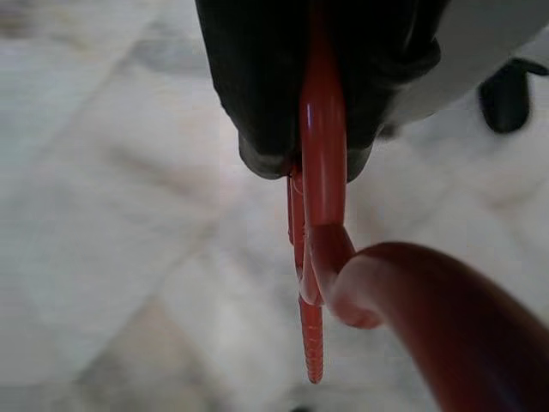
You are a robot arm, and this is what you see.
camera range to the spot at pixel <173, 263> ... 60.2 cm
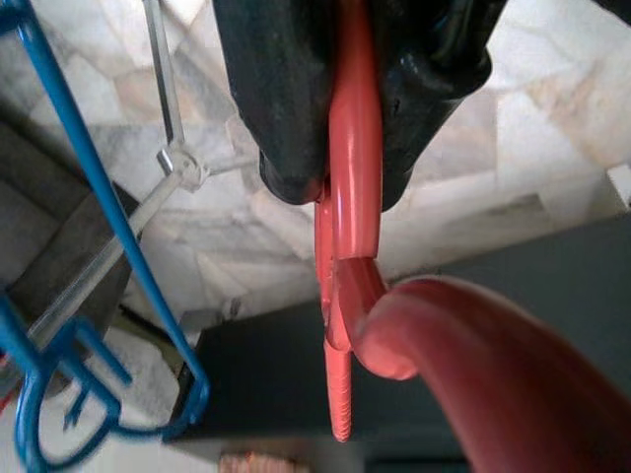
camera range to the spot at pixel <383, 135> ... 6.4 cm
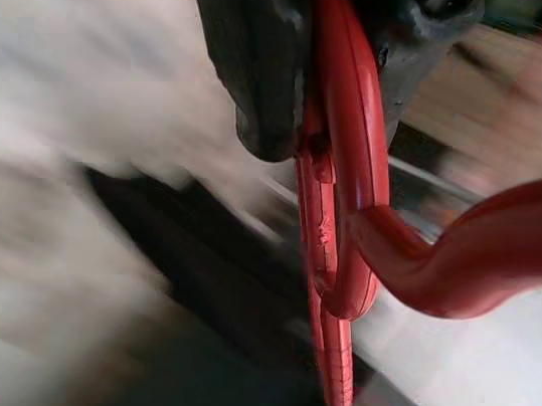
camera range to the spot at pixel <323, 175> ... 8.1 cm
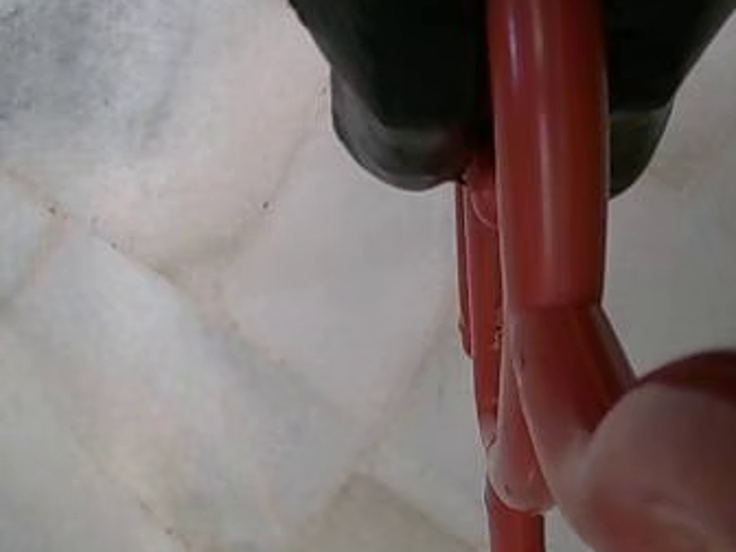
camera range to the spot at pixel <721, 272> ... 57.1 cm
